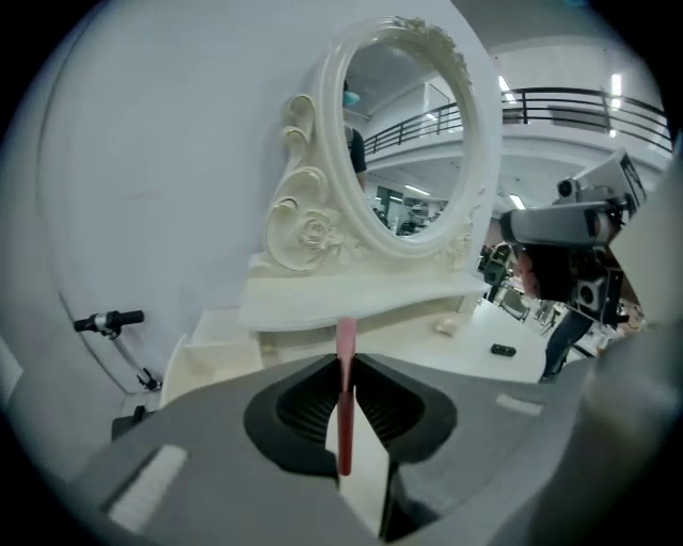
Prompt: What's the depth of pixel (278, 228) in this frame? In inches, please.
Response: 10.2 in

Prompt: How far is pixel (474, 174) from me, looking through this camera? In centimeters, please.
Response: 38.6 cm

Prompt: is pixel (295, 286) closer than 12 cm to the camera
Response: No

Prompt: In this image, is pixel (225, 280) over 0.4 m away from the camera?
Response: No

